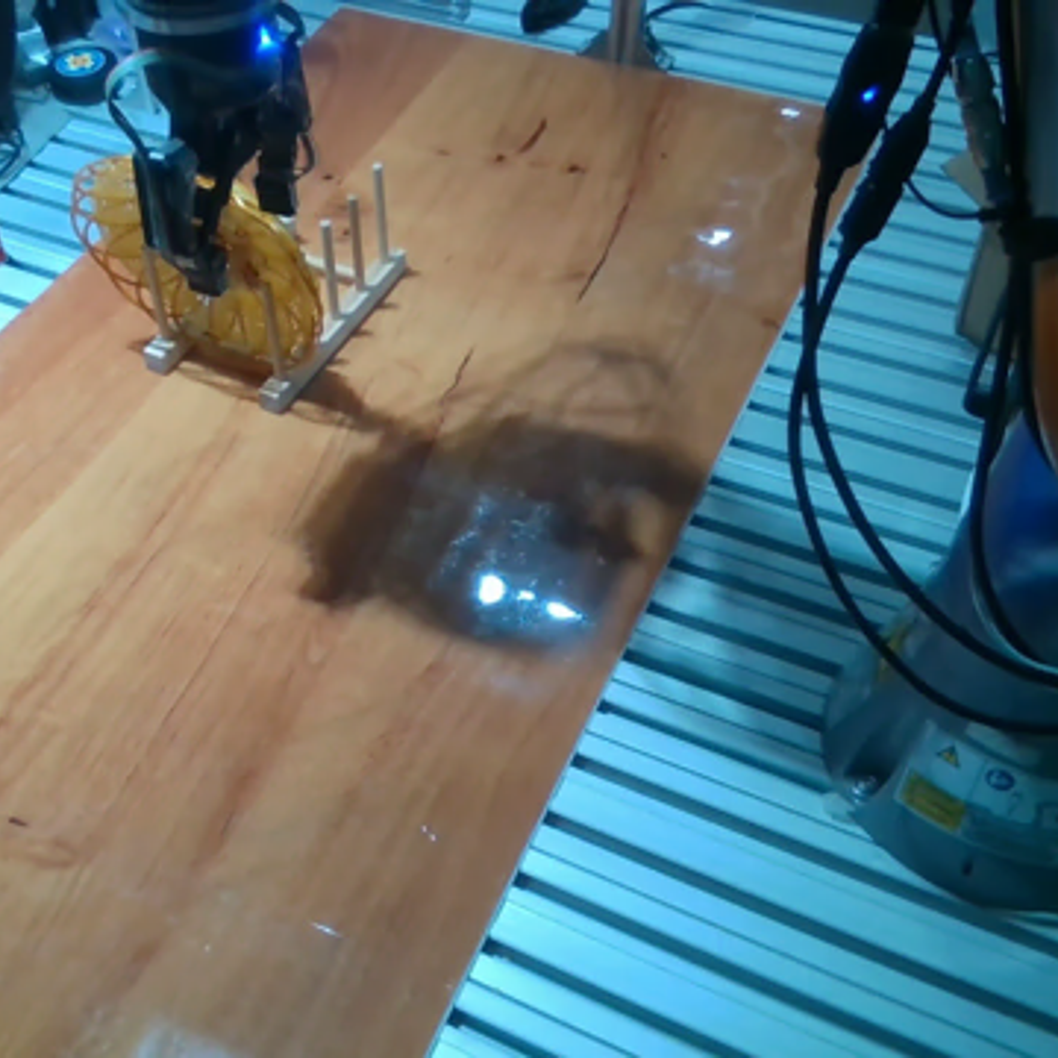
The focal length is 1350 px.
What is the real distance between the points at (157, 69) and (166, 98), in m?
0.017
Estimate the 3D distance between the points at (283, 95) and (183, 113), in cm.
10.5
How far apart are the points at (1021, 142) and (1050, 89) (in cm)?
2.8
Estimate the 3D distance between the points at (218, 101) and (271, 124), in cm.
6.9
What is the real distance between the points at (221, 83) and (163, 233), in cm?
9.1
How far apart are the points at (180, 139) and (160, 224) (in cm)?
4.9
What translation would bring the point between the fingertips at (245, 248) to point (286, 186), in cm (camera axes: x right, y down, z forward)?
2.5, -4.0, 0.7
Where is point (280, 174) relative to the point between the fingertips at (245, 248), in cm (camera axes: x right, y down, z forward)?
2.2, -4.6, 0.2
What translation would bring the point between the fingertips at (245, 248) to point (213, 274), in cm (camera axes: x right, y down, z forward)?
-1.3, 2.5, -4.4
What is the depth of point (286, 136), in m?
0.802
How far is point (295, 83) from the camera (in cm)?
80.1
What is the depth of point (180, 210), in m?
0.734
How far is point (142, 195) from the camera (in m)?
0.736
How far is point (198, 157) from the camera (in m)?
0.739
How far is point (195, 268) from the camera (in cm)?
78.2
